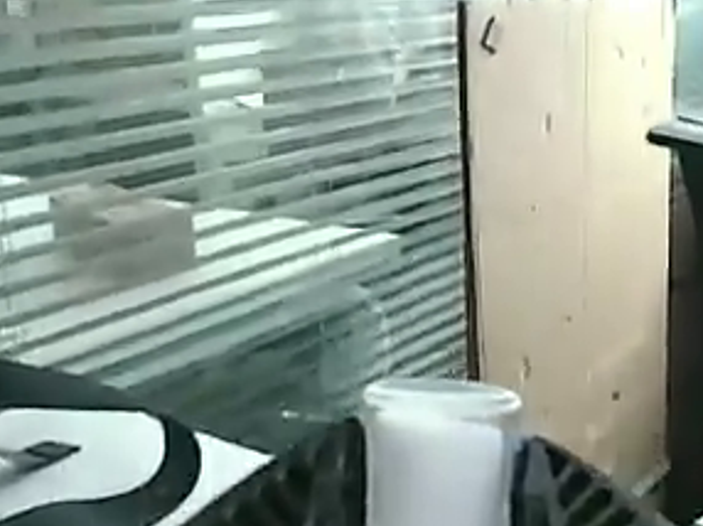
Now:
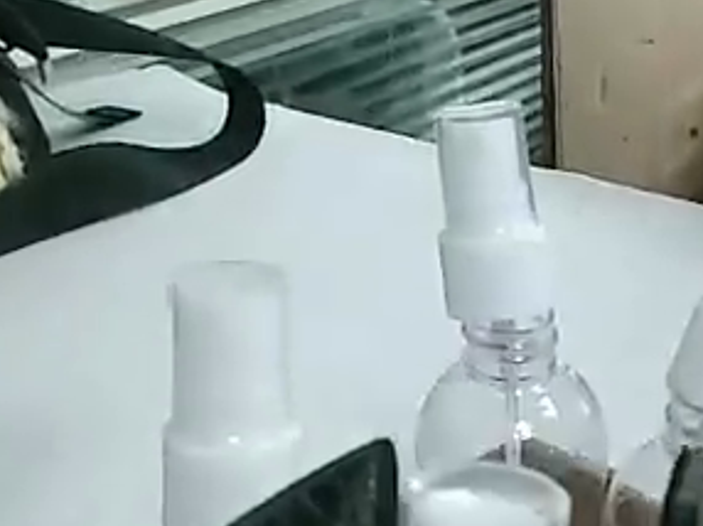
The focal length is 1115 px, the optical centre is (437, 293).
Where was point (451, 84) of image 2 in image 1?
[380, 364]
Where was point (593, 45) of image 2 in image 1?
[517, 325]
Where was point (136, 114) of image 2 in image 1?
[74, 449]
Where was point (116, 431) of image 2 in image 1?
out of view
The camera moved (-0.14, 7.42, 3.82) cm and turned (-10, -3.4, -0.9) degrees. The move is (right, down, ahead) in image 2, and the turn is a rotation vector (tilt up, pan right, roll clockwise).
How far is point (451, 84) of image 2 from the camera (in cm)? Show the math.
Same point in image 1: (380, 364)
Lens distortion: small
Corrected for the turn = (380, 364) rotated by (10, 3.4, 0.9) degrees = (447, 168)
Disparity in y = 168 - 84 = 84 px
Pixels from centre = 168 - 293 = -125 px
Depth = (focal length * move down - pixels from centre * move ahead) / disparity = (1115 * 7.42 - (-125) * 3.82) / 84 = (8273.3 - (-477.5)) / 84 = 8750.8 / 84 = 104.2 cm
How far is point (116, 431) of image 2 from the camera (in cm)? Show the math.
Same point in image 1: out of view, so can't triangulate
Estimated depth: about 42.0 cm
